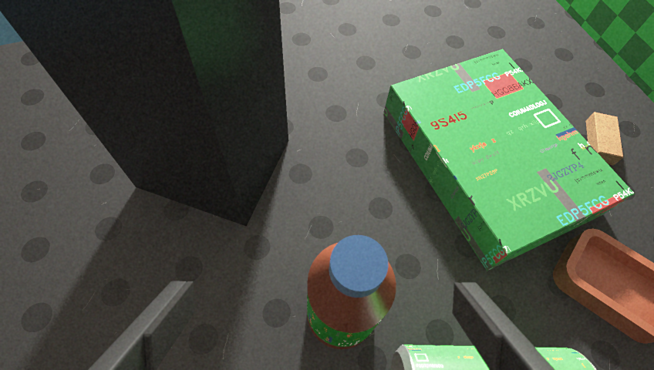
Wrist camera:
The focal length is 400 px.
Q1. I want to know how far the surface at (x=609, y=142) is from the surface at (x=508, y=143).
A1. 121 millimetres

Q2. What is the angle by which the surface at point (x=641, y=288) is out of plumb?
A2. 90 degrees

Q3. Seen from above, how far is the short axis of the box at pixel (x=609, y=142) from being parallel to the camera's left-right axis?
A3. 9 degrees

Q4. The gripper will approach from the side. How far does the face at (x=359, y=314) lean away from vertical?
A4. 28 degrees

